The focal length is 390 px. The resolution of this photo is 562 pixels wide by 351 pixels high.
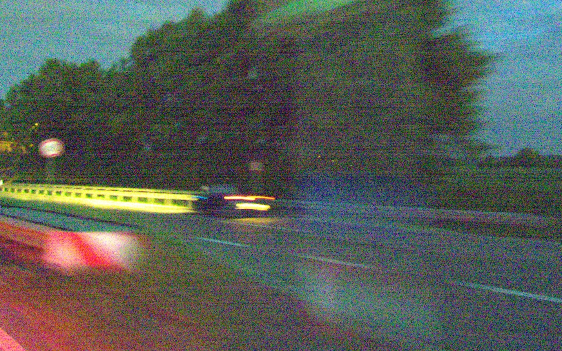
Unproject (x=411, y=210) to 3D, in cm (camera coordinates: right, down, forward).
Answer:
(491, 130, 1488)

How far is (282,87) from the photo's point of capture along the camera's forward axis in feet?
60.9

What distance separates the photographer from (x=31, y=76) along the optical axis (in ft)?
144

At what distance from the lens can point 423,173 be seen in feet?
60.3

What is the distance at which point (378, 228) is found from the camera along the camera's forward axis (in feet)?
43.3

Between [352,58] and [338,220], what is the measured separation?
538 inches

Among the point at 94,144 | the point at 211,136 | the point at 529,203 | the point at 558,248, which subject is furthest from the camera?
the point at 94,144

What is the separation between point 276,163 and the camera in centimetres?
2577

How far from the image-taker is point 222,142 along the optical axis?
81.3 ft

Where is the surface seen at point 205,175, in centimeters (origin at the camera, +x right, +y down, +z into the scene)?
(-552, 0, 2836)

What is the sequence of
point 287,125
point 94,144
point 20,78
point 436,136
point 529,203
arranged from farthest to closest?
point 20,78, point 94,144, point 287,125, point 436,136, point 529,203

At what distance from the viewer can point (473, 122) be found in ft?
54.9

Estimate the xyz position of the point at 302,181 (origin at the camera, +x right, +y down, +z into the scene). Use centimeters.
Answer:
(126, 34, 2280)

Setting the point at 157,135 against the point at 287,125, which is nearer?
the point at 287,125

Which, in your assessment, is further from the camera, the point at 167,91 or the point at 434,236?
the point at 167,91

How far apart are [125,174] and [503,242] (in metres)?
33.5

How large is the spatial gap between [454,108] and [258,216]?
33.2 feet

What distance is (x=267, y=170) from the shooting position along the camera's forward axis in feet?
79.3

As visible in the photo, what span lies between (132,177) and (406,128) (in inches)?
1089

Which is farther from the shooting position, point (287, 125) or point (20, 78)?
point (20, 78)

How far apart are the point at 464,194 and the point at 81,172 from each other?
124ft

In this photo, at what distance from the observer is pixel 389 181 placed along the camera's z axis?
18087 millimetres

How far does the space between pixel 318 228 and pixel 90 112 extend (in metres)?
32.3
